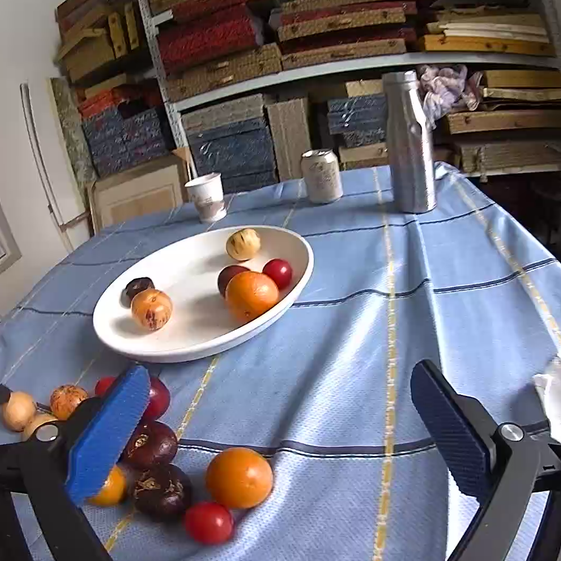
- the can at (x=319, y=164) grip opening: 0.06 meters.
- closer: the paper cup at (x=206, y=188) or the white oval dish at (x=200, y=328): The white oval dish.
